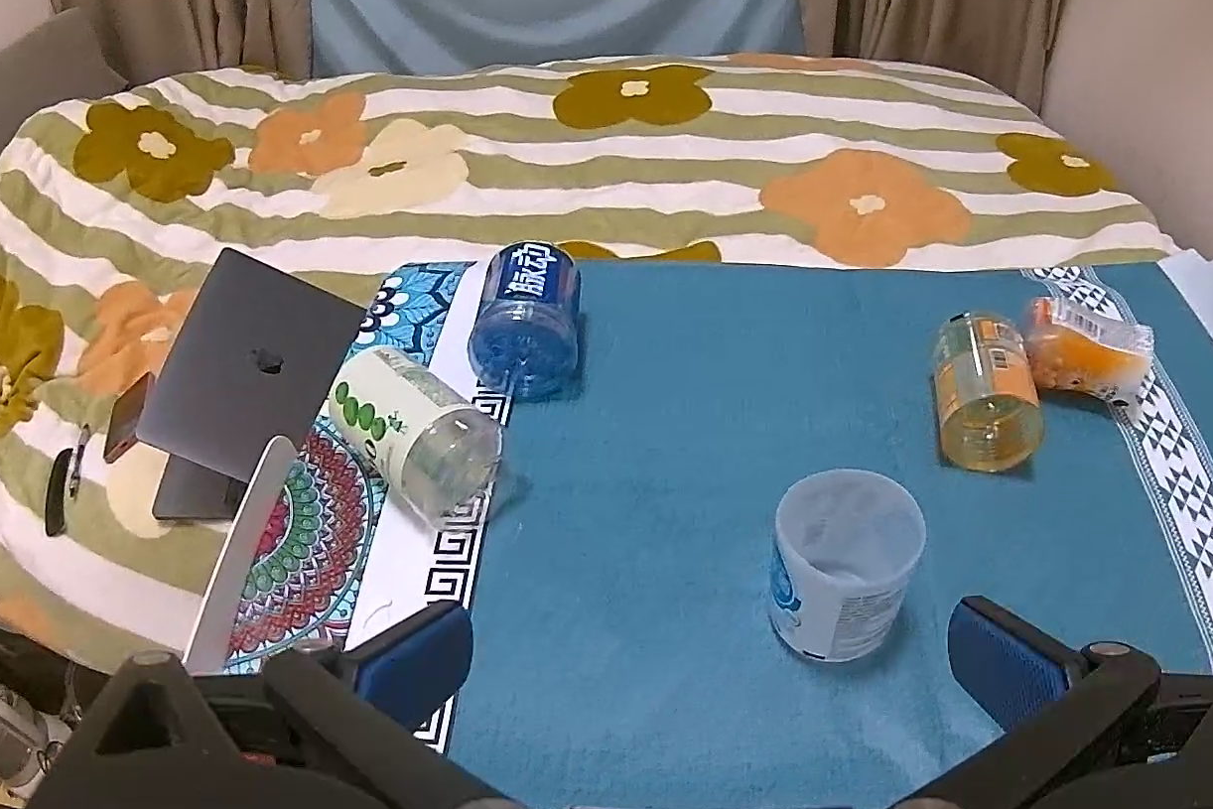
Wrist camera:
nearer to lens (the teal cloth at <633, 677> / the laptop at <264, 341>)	teal cloth
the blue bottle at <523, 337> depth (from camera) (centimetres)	41.7
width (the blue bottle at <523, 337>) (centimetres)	6.0
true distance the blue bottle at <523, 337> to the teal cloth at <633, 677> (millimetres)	204
